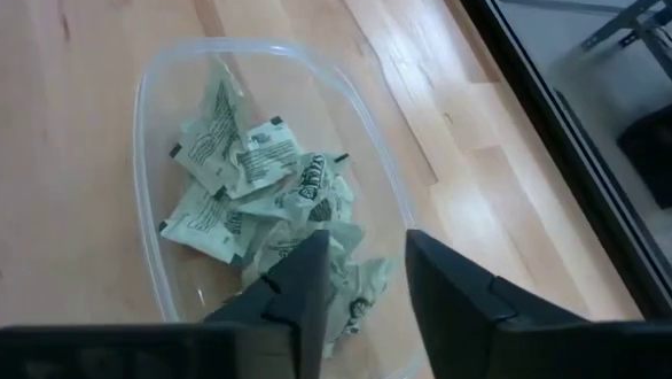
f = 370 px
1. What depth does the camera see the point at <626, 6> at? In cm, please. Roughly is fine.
Close to 252 cm.
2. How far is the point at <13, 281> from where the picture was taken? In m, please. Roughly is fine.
Roughly 0.13 m from the viewpoint.
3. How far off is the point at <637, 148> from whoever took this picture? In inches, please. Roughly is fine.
It's about 81 in away.
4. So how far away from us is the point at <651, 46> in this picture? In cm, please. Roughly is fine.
The point at <651, 46> sits about 235 cm away.
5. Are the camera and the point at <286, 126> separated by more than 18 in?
Nope
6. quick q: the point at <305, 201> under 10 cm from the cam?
Nope
